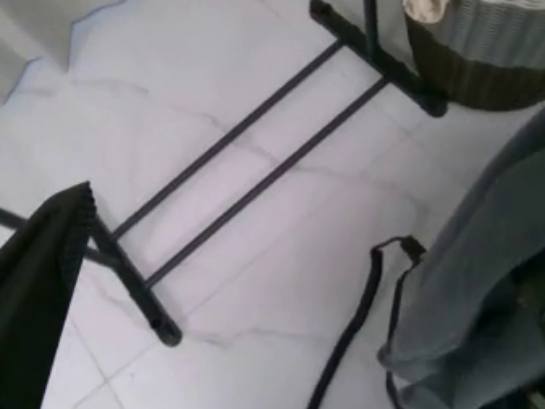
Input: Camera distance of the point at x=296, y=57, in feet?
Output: 4.0 feet
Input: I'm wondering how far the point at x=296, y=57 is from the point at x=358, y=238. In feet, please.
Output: 1.5 feet
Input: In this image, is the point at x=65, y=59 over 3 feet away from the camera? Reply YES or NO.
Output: YES
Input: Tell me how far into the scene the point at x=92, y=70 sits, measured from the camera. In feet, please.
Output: 4.4 feet
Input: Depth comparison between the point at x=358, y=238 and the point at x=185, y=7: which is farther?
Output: the point at x=185, y=7
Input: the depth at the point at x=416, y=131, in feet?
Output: 3.6 feet
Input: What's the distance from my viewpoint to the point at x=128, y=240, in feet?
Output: 3.8 feet
